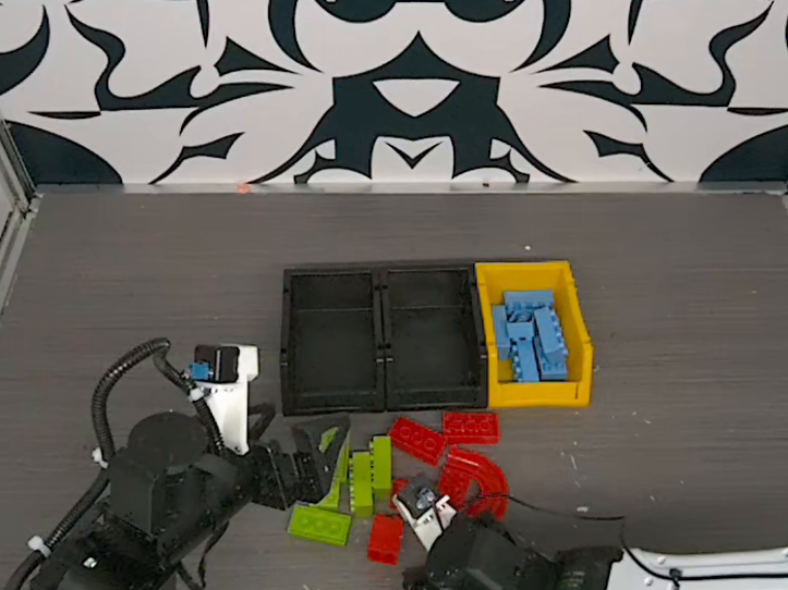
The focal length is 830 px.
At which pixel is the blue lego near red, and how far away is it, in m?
(547, 332), 1.016 m
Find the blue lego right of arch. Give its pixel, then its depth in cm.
(552, 363), 102.4 cm
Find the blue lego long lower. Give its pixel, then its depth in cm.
(516, 333), 102.9 cm
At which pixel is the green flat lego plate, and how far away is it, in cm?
(341, 495), 91.5 cm
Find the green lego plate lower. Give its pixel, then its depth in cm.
(312, 524), 90.7 cm
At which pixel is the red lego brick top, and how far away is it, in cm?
(459, 428), 97.3 cm
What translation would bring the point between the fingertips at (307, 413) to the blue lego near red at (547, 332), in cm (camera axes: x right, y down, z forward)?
27.6, -6.2, 22.6
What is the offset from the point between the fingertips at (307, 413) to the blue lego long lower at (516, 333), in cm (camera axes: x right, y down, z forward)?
23.9, -6.0, 23.9
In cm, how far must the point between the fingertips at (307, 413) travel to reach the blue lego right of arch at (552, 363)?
36.8
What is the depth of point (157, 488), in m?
0.58
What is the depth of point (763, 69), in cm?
114.6
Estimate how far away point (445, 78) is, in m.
1.14
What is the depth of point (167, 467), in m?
0.58
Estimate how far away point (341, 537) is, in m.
0.90
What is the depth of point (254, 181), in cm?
127.4
